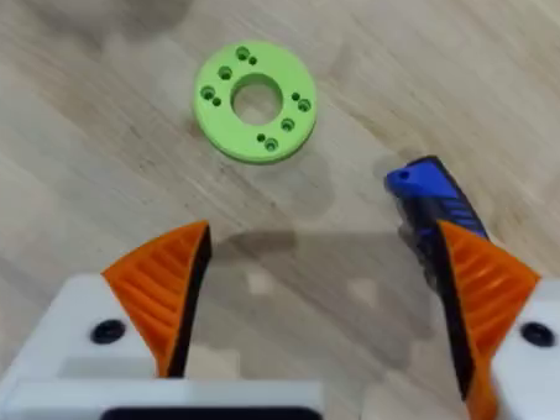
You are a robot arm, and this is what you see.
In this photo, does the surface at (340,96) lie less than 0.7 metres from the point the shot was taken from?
Yes.

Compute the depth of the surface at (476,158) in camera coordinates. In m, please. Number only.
0.361

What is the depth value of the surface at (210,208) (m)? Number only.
0.342

